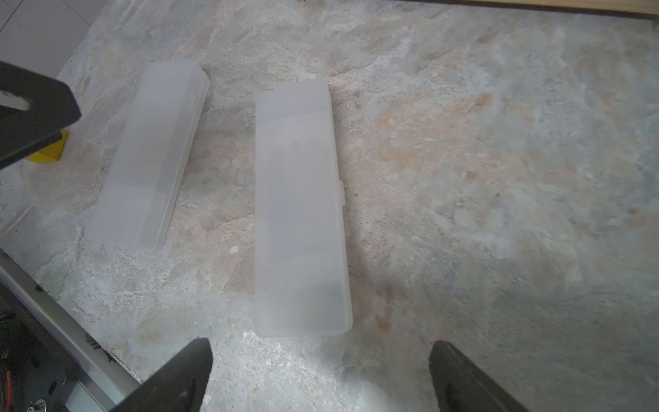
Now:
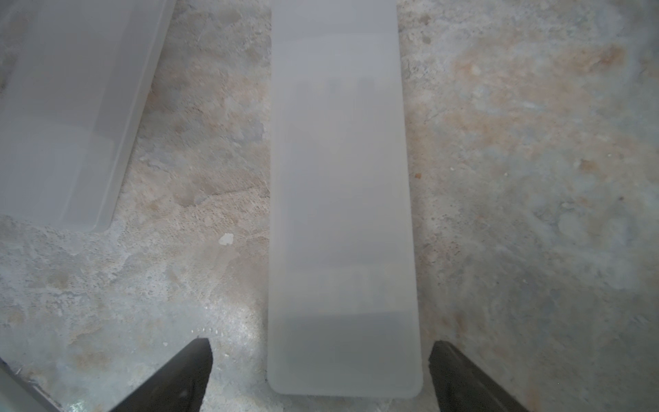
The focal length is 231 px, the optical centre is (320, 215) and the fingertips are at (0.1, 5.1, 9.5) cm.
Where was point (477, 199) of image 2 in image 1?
[396, 206]
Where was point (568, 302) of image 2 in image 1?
[465, 271]
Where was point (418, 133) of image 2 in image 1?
[355, 167]
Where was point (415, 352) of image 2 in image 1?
[344, 303]
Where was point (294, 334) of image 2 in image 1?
[273, 304]
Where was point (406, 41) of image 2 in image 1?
[345, 108]
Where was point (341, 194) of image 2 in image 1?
[302, 211]
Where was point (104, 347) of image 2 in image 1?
[157, 328]
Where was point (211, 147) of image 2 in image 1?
[224, 191]
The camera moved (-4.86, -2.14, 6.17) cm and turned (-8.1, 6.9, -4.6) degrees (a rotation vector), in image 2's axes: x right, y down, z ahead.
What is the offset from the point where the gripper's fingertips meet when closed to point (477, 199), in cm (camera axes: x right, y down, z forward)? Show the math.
Same point in image 1: (396, 206)
Lens distortion: small
Corrected for the turn = (396, 206) rotated by (8.1, -6.9, 4.6) degrees = (369, 179)
Parallax in x = 369 - 477 = -108 px
Pixels from centre = 369 - 320 = 49 px
Depth = (focal length * move right - pixels from centre * move ahead) / parallax = (231 * (-4.86) - 49 * 6.17) / (-108) = (-1122.66 - 302.33) / (-108) = -1424.99 / (-108) = 13.2 cm
Right of the camera = (x - centre x) * depth / focal length = (477 - 320) * 13.2 / 231 = 9.0 cm
Down from the camera = (y - centre y) * depth / focal length = (199 - 215) * 13.2 / 231 = -0.9 cm
Offset = (right, down, depth) - fingertips = (9.0, -0.9, 13.2) - (0.1, 5.1, 9.5) = (8.9, -6.0, 3.7) cm
If I closed now, would that point be between the fingertips? no
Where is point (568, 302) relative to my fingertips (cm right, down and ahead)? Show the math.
Same point in image 1: (465, 271)
Lens distortion: small
Corrected for the turn = (465, 271) rotated by (8.1, -6.9, 4.6) degrees = (423, 244)
Parallax in x = 423 - 568 = -145 px
Pixels from centre = 423 - 320 = 103 px
Depth = (focal length * move right - pixels from centre * move ahead) / parallax = (231 * (-4.86) - 103 * 6.17) / (-145) = (-1122.66 - 635.51) / (-145) = -1758.17 / (-145) = 12.1 cm
Right of the camera: about 13.1 cm
Down from the camera: about 4.3 cm
Offset = (right, down, depth) - fingertips = (13.1, 4.3, 12.1) - (0.1, 5.1, 9.5) = (13.0, -0.8, 2.6) cm
If I closed now, would that point be between the fingertips? no
